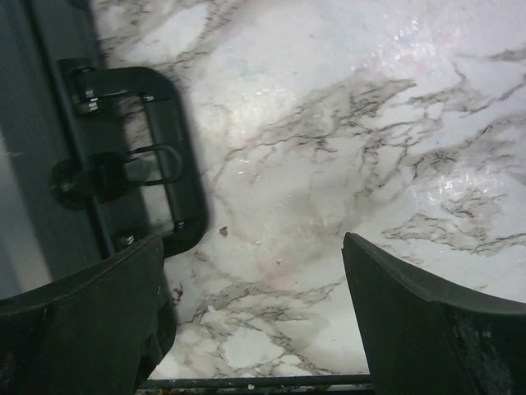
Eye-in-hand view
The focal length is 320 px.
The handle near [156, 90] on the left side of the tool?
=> yes
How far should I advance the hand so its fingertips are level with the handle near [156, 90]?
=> about 12.3 cm
